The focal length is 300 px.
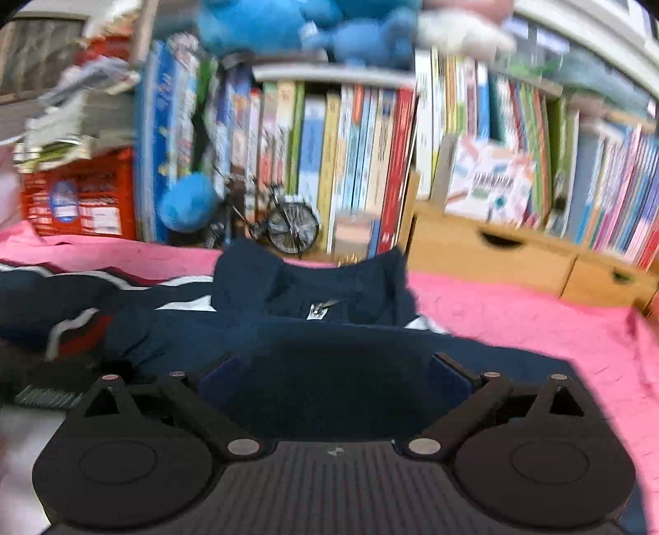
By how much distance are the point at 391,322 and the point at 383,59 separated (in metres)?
0.318

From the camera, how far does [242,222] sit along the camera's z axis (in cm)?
38.0

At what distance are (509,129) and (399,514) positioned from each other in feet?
1.465

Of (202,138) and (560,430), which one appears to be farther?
(202,138)

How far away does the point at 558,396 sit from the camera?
0.226ft

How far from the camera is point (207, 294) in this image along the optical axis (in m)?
0.245

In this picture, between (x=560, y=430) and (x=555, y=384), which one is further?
(x=555, y=384)

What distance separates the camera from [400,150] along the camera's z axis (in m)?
0.313

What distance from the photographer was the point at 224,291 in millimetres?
240

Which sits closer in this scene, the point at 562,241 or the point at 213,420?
the point at 213,420

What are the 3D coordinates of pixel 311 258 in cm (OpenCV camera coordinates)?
(-2.9, -3.1, 38.5)

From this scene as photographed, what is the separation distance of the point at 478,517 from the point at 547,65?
0.584m

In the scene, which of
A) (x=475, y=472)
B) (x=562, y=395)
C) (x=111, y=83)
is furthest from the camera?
(x=111, y=83)

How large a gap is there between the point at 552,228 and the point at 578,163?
108 millimetres

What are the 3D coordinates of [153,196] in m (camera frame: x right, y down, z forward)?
(-0.243, -0.117, 0.350)

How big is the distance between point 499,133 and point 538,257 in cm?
17.3

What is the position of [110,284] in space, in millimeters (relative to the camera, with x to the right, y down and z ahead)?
(-217, 1, 240)

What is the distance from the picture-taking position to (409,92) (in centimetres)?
28.2

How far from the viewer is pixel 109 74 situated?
25.3 centimetres

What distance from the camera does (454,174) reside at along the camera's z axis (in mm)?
309

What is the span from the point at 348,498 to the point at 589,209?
0.465 metres

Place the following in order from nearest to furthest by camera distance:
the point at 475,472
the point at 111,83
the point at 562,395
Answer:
the point at 475,472, the point at 562,395, the point at 111,83

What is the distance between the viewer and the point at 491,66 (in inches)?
11.87
